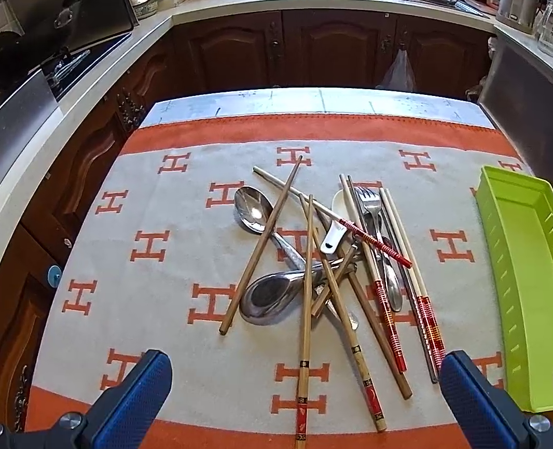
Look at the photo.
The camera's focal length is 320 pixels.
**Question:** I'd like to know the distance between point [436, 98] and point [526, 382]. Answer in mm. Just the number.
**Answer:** 543

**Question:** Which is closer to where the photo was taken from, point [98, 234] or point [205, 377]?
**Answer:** point [205, 377]

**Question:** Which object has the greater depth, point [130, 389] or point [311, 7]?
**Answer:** point [311, 7]

